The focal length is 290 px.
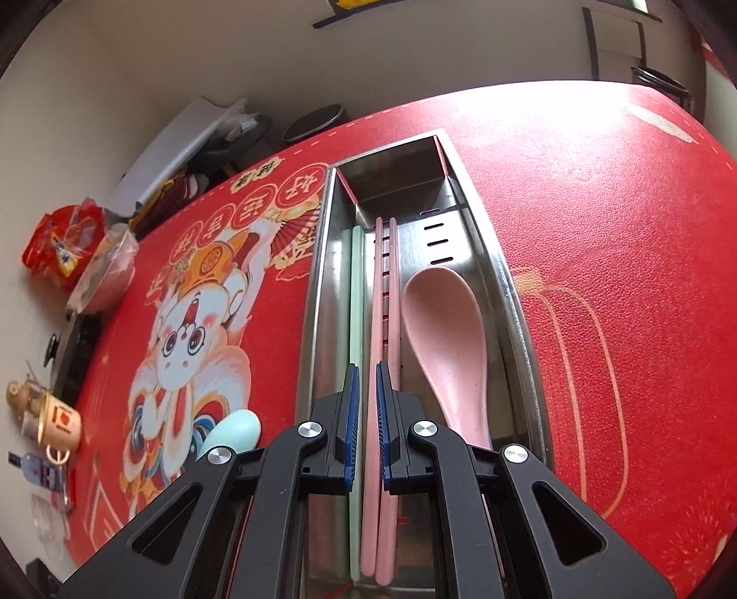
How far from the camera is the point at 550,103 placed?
0.763ft

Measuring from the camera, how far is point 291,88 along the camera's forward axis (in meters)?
0.848

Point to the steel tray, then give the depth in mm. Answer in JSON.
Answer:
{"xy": [319, 285], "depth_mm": 147}

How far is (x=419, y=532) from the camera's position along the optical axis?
3.90 inches

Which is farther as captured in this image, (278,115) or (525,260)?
(278,115)

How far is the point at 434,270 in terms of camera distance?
138 millimetres

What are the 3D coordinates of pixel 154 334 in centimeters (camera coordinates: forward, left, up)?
(27.6, 25.6, -4.0)

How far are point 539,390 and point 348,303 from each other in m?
0.120

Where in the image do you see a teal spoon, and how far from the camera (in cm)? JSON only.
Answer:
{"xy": [231, 434], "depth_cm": 15.0}

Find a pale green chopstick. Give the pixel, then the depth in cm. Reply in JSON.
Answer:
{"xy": [356, 299], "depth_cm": 17.9}

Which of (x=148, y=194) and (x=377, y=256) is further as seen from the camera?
(x=148, y=194)

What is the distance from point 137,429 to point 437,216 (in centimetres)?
35.2

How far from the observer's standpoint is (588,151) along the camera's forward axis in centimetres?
17.6

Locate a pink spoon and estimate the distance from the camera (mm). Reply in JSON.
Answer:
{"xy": [444, 331], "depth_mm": 128}

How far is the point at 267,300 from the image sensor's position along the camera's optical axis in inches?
8.64

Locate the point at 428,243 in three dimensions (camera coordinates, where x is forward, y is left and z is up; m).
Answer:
(0.187, -0.040, 0.037)

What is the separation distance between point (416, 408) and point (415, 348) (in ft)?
0.151

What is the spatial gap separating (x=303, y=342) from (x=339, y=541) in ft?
0.324

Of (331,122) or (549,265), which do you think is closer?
(549,265)

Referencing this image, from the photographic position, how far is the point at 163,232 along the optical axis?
18.35 inches

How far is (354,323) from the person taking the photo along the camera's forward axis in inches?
6.72
